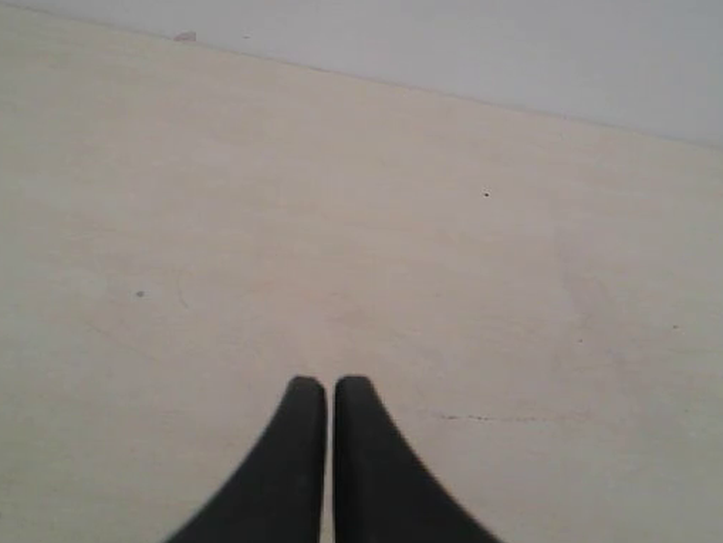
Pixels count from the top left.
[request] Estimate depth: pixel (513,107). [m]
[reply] approximately 0.660 m
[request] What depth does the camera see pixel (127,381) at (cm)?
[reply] approximately 34.1 cm
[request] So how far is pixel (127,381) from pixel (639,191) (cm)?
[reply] approximately 43.3 cm
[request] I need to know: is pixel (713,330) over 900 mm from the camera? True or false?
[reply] false
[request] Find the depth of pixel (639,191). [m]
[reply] approximately 0.580 m
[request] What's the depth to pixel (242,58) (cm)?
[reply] approximately 65.1 cm
